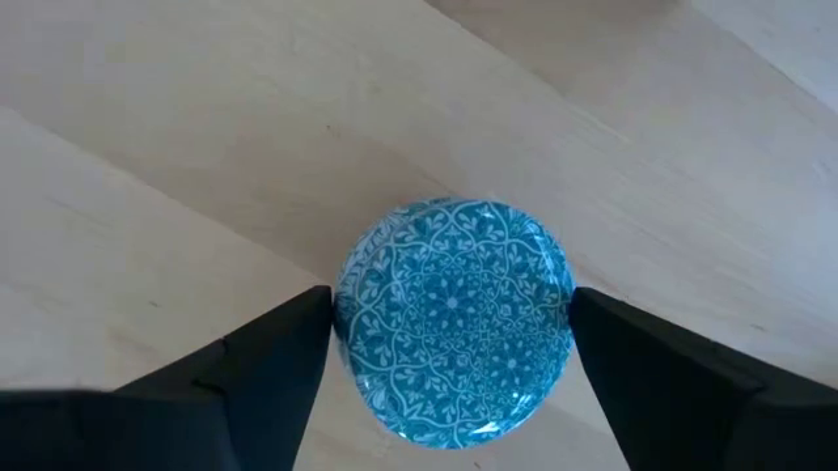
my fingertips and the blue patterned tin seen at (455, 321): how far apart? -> Around 0.5 inches, I'd say.
